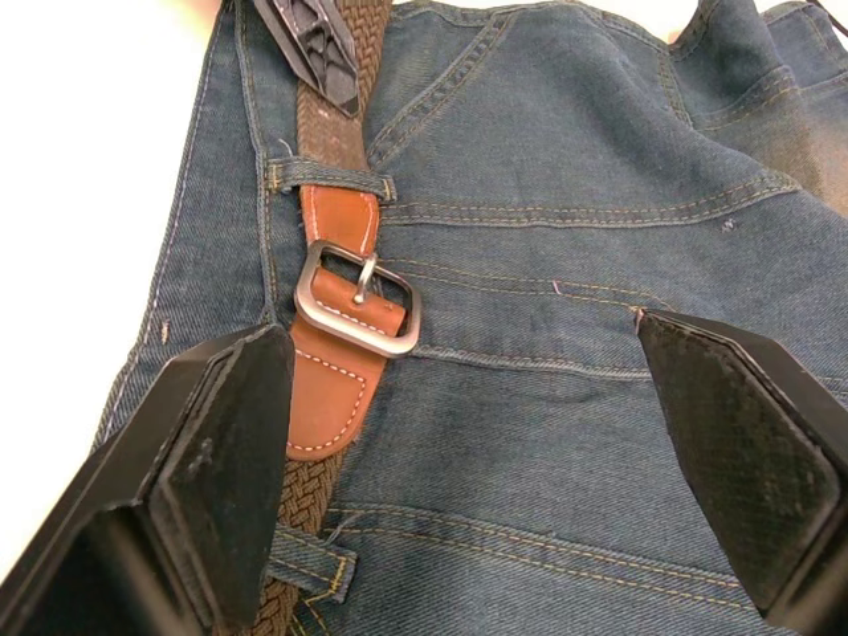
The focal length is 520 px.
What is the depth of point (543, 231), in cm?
22.4
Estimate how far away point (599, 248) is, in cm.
22.6
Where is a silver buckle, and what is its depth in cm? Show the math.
Position in the image: (319, 317)
Endpoints: (301, 273), (418, 321)
Span in the image = √((418 − 301)² + (321 − 273)²) = 126 px
Physical span ≈ 4.0 cm
Distance from the camera = focal length × physical span / span in the image = 520 × 4.0 / 126 = 16.5 cm
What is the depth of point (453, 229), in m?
0.213
